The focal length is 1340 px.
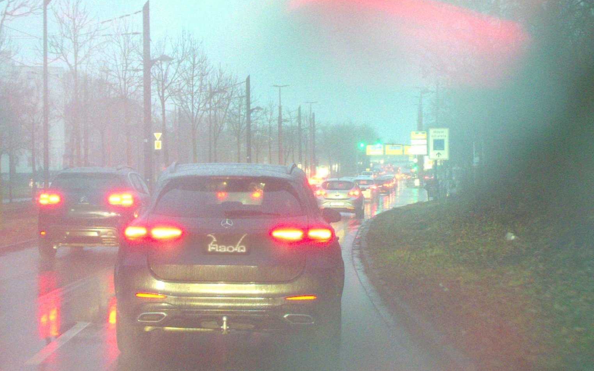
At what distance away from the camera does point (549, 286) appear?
14789 mm

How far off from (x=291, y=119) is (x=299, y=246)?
955 millimetres

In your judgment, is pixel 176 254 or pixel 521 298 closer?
pixel 176 254

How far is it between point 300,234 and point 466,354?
70.5 inches

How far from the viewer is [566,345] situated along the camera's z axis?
10491 mm

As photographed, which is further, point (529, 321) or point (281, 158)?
point (529, 321)

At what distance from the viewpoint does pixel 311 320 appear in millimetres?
9969

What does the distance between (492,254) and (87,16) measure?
71.4 ft

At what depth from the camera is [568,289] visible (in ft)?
46.0

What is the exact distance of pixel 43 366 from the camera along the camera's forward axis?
10.2 metres

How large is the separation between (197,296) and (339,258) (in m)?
1.10

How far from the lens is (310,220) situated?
10.0 m

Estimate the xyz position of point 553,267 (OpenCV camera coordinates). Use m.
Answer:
(3.04, 0.97, 15.93)

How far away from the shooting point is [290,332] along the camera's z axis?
1001 centimetres

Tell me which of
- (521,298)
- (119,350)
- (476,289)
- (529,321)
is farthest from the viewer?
(476,289)

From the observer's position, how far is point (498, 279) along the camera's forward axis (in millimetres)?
15877

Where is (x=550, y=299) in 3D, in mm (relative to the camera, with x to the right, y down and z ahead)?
(2596, 1158, 13759)

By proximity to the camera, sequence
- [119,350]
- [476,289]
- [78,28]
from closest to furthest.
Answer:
[119,350]
[476,289]
[78,28]

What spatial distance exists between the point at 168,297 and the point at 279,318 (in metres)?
0.84

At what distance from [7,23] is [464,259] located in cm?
1375

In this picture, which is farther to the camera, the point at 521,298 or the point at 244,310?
the point at 521,298

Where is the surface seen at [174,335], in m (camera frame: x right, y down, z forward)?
(-0.91, 1.12, 9.98)

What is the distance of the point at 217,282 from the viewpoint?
32.8 feet
